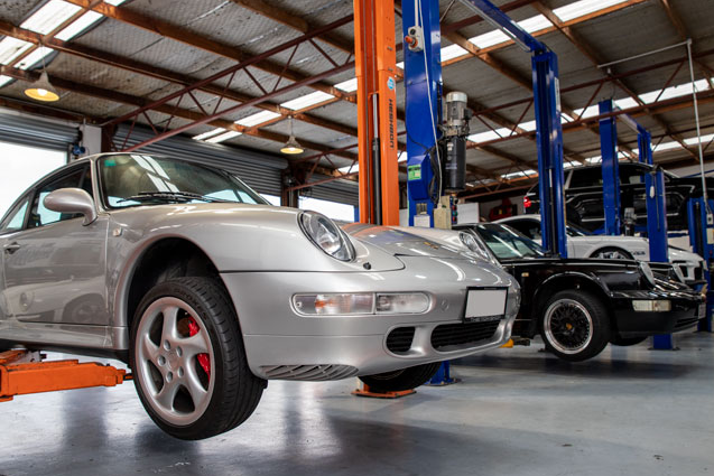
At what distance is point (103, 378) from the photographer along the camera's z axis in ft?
7.51

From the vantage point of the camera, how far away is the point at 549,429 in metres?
2.85

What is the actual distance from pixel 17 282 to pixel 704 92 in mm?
12870

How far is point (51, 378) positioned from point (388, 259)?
1352mm

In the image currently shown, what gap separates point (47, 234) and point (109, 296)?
63cm

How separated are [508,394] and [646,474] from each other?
169 cm

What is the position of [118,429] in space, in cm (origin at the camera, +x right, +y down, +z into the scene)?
(-120, 96, 291)

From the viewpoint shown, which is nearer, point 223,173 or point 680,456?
point 680,456

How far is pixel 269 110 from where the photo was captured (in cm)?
1256

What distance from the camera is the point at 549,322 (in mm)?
4965

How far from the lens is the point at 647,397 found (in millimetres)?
3686

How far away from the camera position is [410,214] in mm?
4229

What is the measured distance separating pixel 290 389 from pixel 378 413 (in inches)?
42.9

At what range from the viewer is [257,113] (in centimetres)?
1314

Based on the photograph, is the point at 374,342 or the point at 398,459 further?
the point at 398,459

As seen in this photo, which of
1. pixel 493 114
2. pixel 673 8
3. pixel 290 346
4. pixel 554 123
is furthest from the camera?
pixel 493 114

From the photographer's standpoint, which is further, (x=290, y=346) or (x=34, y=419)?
(x=34, y=419)

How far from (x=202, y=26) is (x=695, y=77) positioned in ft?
32.0

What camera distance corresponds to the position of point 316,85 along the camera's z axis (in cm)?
1145

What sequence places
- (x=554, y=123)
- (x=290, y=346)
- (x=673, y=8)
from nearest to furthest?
(x=290, y=346), (x=554, y=123), (x=673, y=8)

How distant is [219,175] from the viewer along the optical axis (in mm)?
3051

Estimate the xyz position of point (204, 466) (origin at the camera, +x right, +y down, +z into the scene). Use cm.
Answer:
(-59, 89, 227)

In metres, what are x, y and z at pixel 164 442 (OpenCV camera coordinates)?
(-0.88, 0.93, 2.65)
